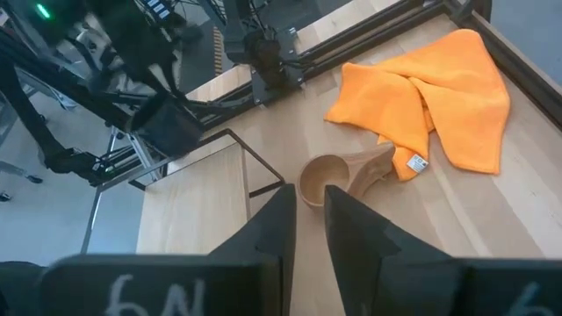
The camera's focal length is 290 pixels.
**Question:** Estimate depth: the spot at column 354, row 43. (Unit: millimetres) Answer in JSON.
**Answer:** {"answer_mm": 617}

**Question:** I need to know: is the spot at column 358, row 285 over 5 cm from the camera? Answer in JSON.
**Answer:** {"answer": true}

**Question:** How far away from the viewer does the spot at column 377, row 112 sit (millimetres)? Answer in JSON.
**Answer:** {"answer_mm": 495}

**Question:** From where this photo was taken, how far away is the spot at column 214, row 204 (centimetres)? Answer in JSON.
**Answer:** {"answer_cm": 38.7}

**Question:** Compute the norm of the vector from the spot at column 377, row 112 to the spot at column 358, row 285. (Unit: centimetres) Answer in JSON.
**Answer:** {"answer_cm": 46.2}

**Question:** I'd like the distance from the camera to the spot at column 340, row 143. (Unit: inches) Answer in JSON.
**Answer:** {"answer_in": 20.6}

